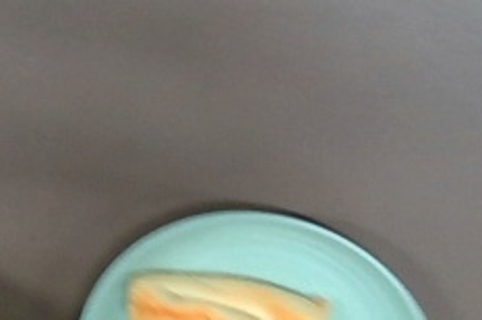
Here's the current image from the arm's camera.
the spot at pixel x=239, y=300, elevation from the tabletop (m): 0.025
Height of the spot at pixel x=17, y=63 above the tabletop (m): 0.000
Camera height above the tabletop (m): 0.423
